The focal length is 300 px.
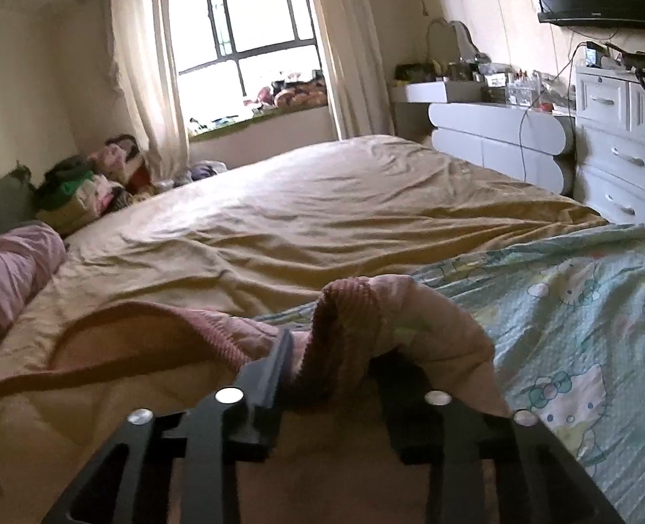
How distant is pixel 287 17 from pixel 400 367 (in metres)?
3.523

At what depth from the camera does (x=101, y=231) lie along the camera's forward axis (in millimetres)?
1104

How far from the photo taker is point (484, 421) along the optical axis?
6.0 centimetres

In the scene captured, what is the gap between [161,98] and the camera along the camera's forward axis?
6.071ft

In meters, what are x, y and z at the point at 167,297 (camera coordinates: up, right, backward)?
(-0.060, -0.267, -0.468)

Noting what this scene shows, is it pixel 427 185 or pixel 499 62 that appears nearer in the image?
pixel 427 185

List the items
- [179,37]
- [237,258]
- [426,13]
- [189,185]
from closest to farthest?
1. [237,258]
2. [189,185]
3. [426,13]
4. [179,37]

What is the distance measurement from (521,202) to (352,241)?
322 millimetres

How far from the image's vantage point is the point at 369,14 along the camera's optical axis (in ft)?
6.158

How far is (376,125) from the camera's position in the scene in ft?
7.765

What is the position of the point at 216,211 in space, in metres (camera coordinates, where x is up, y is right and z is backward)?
(0.144, -0.302, -0.811)

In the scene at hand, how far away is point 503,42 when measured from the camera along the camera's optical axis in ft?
4.104

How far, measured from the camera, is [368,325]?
0.090m

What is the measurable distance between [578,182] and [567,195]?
0.266ft

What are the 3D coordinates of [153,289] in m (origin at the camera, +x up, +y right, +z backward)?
(-0.051, -0.321, -0.506)

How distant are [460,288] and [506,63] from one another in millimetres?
1917

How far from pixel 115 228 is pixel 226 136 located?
61.04 inches

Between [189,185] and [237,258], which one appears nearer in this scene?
[237,258]

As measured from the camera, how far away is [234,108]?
2452 millimetres

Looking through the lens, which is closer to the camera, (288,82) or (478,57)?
(478,57)

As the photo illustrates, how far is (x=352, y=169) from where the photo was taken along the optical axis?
34.09 inches

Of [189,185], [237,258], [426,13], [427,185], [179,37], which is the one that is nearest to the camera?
[237,258]

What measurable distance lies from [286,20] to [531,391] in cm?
351.9
